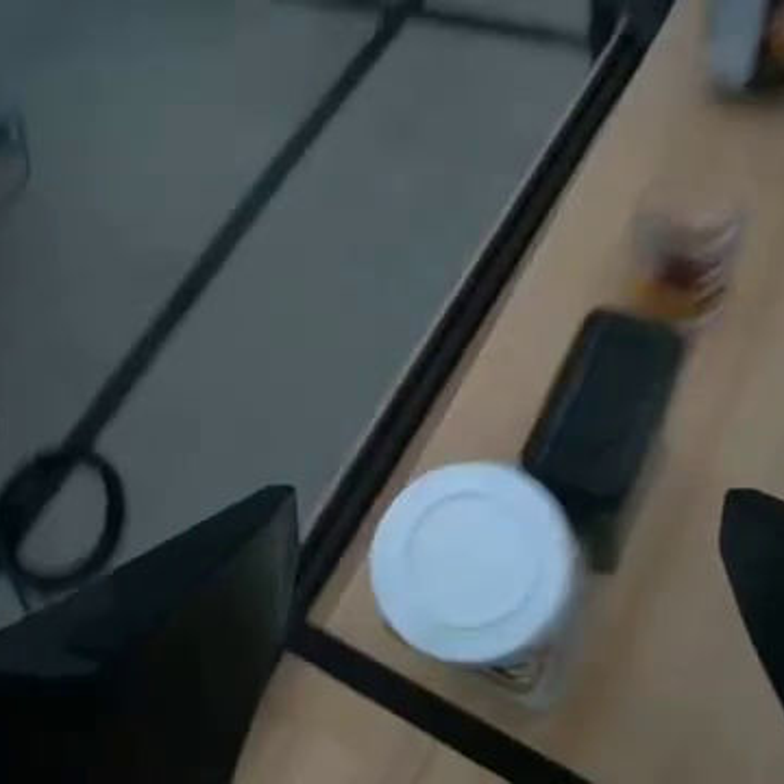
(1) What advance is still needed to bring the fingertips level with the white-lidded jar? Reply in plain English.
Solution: Along the gripper's pointing direction, the white-lidded jar lies ahead of the fingertips by 4 centimeters.
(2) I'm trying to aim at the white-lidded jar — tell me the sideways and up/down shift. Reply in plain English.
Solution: The in-plane displacement between the gripper axis and the white-lidded jar amounts to 0 centimeters to the left and 3 centimeters down.
